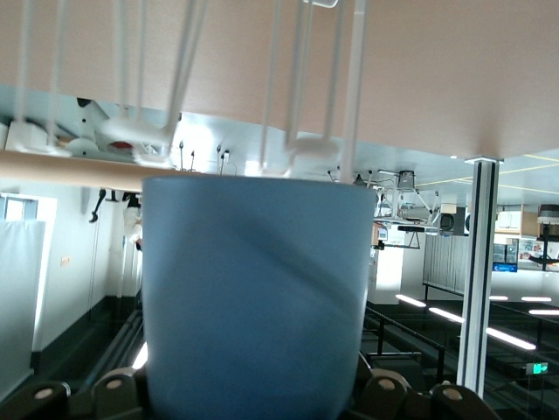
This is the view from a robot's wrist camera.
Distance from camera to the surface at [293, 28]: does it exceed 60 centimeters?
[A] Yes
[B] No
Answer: B
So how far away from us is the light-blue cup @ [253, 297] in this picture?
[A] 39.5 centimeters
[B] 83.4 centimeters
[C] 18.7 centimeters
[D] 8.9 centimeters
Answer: D
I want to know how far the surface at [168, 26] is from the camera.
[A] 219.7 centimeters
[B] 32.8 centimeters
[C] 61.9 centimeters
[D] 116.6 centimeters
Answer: B
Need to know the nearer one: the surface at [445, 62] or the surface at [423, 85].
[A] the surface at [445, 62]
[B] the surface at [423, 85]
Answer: A
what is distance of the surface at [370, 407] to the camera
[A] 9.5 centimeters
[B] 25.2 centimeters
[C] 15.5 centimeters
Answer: A
